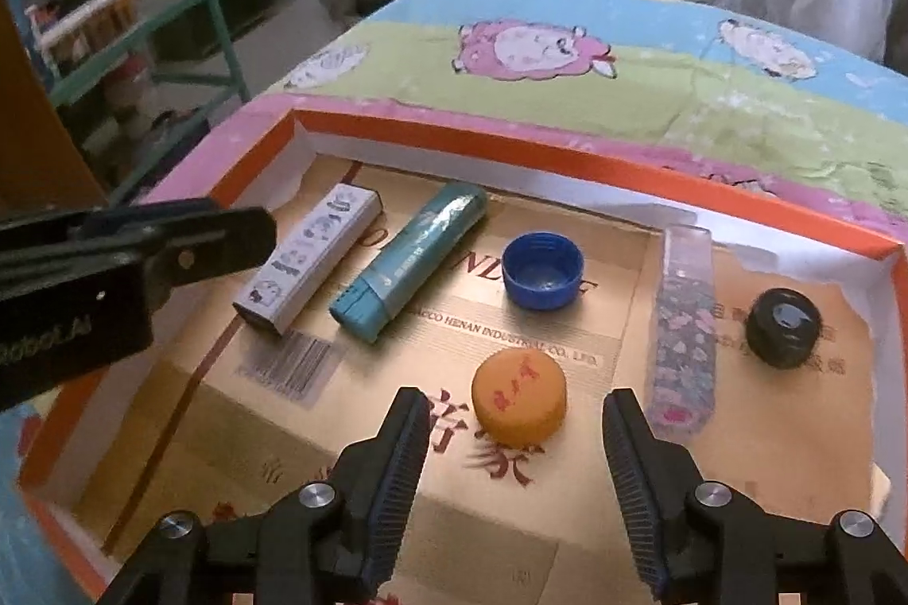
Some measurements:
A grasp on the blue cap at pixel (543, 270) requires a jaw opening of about 0.03 metres.
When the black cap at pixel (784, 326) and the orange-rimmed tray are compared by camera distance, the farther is the orange-rimmed tray.
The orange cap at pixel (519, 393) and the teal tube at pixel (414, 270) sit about 0.06 metres from each other.
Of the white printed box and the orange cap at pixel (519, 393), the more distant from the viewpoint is the white printed box.
